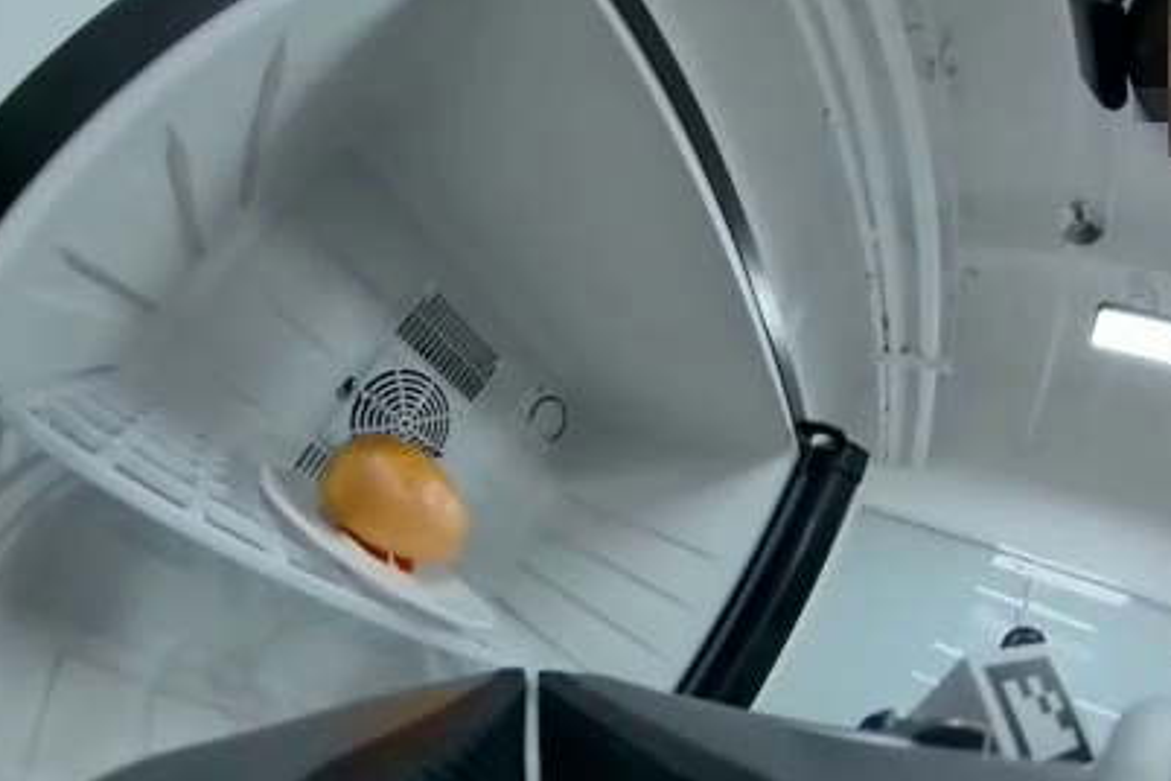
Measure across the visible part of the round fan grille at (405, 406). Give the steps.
Real size ~ 7.6 cm
Edges: (358, 393), (450, 419)
Apparent size = sqrt((450 - 358)**2 + (419 - 393)**2) = 96 px
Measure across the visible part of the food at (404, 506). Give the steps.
Real size ~ 8.7 cm
Edges: (336, 452), (459, 550)
Apparent size = sqrt((459 - 336)**2 + (550 - 452)**2) = 157 px
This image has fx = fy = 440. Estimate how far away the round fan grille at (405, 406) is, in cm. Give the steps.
Depth = focal length * real size / apparent size = 440 * 7.6 / 96 = 34.8 cm
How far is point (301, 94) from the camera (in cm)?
13.1
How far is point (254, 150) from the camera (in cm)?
14.2
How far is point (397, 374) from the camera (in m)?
0.32
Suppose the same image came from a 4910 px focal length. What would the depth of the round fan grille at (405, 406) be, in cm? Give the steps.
Depth = focal length * real size / apparent size = 4910 * 7.6 / 96 = 388.7 cm
